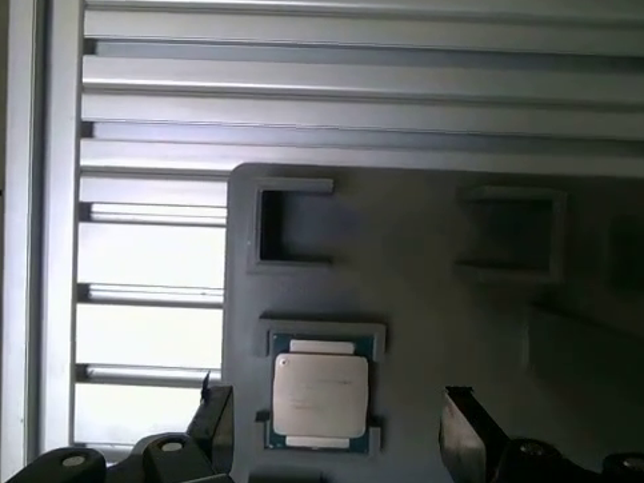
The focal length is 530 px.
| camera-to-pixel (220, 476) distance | 0.09 m |
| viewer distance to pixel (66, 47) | 0.25 m |
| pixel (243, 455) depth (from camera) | 0.25 m |
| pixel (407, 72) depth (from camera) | 0.25 m |
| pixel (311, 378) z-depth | 0.23 m |
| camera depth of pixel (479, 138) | 0.26 m |
